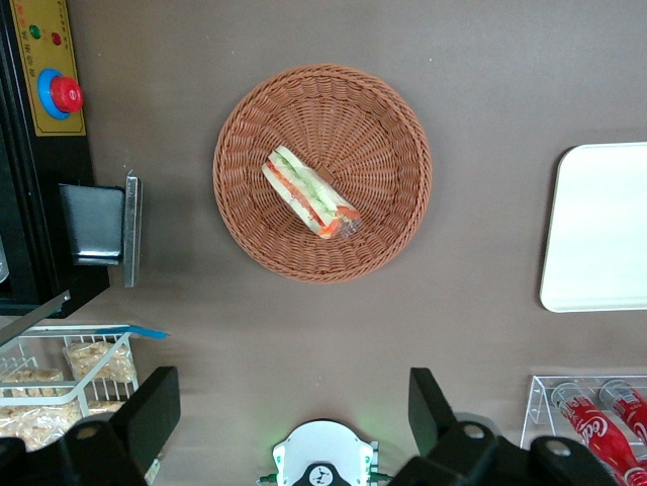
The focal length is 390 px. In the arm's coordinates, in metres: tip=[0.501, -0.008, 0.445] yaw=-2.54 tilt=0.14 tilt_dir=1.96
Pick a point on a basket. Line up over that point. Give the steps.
Basket: pixel (342, 120)
Going straight down, the gripper lands at: (322, 212)
Error right in the image: about 0.026 m
Error up in the image: about 0.106 m
Image right, in the arm's axes = (cos(yaw), sin(yaw)) = (cos(-2.54), sin(-2.54)) = (-0.824, -0.566)
Image up, in the arm's axes = (-sin(yaw), cos(yaw)) = (0.566, -0.824)
Move = error right * image right + error up * image up = 0.026 * (-0.824, -0.566) + 0.106 * (0.566, -0.824) = (0.039, -0.102) m
Target = tip + move = (0.501, -0.008) + (0.039, -0.102) = (0.540, -0.110) m
Length of the move = sqrt(0.039^2 + (-0.102)^2) = 0.109 m
Lined up before the move (within 0.02 m)? 0.109 >= 0.02, so no
